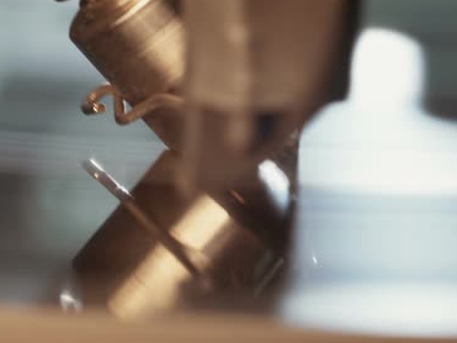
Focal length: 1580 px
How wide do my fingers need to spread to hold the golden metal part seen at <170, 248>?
0.7 in.
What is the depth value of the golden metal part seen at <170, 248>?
7.2 in.
